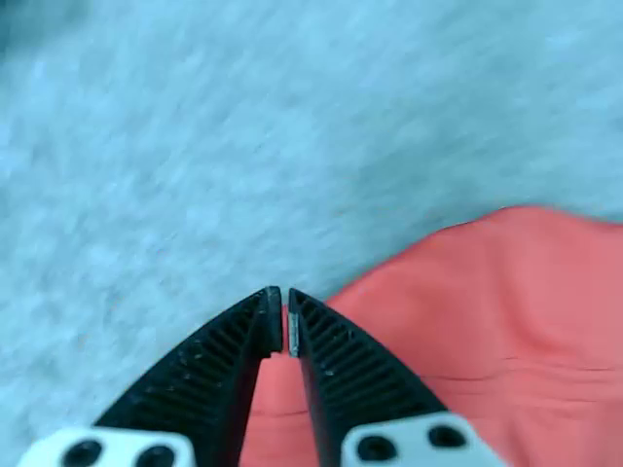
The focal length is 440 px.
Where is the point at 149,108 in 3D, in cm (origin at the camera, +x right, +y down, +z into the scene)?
(-7.1, -5.6, 20.9)

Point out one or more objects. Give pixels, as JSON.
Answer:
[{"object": "red shirt", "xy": [486, 321]}]

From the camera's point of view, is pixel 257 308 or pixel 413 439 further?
pixel 257 308

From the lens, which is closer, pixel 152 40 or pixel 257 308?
pixel 257 308

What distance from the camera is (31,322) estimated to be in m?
0.209

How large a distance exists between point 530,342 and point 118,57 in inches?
9.36

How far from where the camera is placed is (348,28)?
21.7 centimetres

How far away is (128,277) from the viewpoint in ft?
0.697

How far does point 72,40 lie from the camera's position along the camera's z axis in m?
0.203

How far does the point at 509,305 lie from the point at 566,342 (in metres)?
0.034

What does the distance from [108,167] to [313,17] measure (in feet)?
0.399

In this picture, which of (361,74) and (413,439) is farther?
(361,74)

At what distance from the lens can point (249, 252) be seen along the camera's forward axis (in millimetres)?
218

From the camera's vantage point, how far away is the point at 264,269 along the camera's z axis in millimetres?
218

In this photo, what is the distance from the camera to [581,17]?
0.766 feet

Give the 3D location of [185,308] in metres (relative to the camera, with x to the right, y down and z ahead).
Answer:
(-0.055, 0.039, 0.214)

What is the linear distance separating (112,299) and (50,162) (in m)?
0.069

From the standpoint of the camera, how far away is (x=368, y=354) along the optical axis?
100 millimetres
